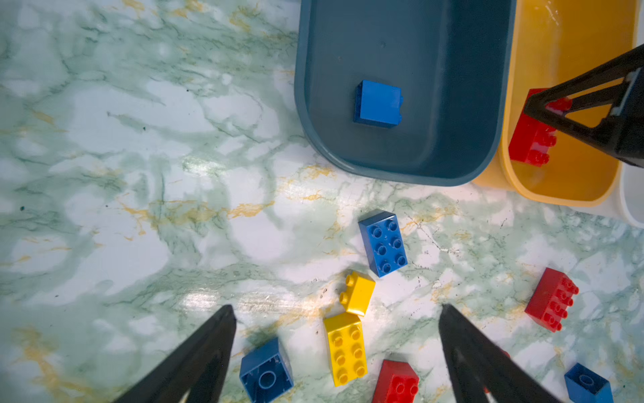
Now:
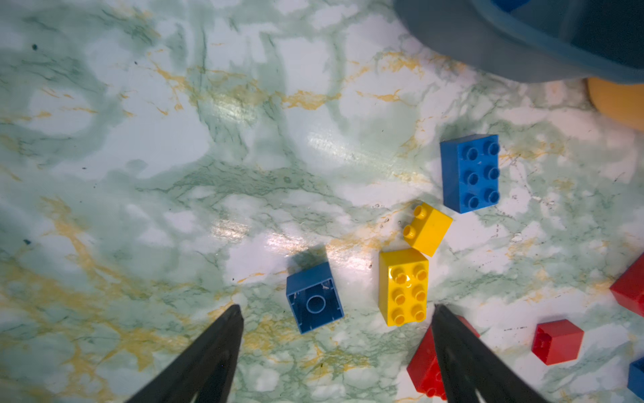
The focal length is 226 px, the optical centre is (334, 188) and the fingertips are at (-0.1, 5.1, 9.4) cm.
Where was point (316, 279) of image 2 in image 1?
[267, 355]
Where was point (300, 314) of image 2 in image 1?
[254, 392]
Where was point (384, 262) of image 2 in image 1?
[326, 328]
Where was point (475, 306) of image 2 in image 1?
[415, 350]
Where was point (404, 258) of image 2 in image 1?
[341, 322]
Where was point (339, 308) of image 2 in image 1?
[288, 379]
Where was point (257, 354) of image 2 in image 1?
out of view
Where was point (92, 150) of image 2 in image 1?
[65, 279]
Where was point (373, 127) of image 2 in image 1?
[303, 220]
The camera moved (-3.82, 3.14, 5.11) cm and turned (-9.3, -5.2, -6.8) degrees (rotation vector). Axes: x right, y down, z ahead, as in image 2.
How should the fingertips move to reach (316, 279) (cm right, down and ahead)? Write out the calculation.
Same point in image 1: (267, 355)
Lens distortion: small
Without the rotation = (267, 355) rotated by (9.3, 5.2, 6.8) degrees = (279, 294)
Parallax in x = 279 - 316 = -37 px
Pixels from centre = 279 - 334 = -55 px
Depth = (focal length * move right - pixels from centre * move ahead) / parallax = (226 * (-3.82) - (-55) * 5.11) / (-37) = (-863.32 - (-281.05)) / (-37) = -582.27 / (-37) = 15.7 cm
Right of the camera: about -1.2 cm
Down from the camera: about 5.9 cm
Offset = (right, down, depth) - fingertips = (-1.2, 5.9, 15.7) - (-0.1, 5.1, 9.4) = (-1.1, 0.8, 6.3) cm
If I closed now, would that point be between the fingertips? no
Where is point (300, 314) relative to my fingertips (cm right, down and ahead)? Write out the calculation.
Same point in image 1: (254, 392)
Lens distortion: small
Without the rotation = (254, 392) rotated by (9.3, 5.2, 6.8) degrees = (266, 321)
Parallax in x = 266 - 300 = -34 px
Pixels from centre = 266 - 334 = -68 px
Depth = (focal length * move right - pixels from centre * move ahead) / parallax = (226 * (-3.82) - (-68) * 5.11) / (-34) = (-863.32 - (-347.48)) / (-34) = -515.84 / (-34) = 15.2 cm
Right of the camera: about -2.3 cm
Down from the camera: about 8.0 cm
Offset = (right, down, depth) - fingertips = (-2.3, 8.0, 15.2) - (-0.1, 5.1, 9.4) = (-2.2, 2.9, 5.8) cm
If I closed now, would that point be between the fingertips? no
